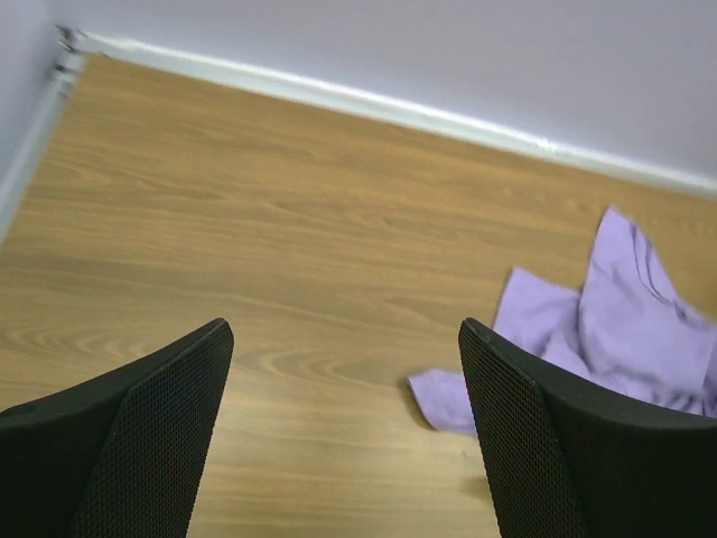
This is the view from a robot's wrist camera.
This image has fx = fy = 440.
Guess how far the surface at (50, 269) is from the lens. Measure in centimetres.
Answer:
roughly 39.1 cm
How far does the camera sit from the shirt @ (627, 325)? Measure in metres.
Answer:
roughly 0.449 m
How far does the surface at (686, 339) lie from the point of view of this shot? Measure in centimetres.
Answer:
roughly 45.5 cm
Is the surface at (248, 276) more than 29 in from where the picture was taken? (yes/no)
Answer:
no
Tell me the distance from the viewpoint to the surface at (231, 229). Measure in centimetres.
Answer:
roughly 44.4 cm
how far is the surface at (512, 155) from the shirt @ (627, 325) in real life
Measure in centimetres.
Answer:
roughly 25.2 cm
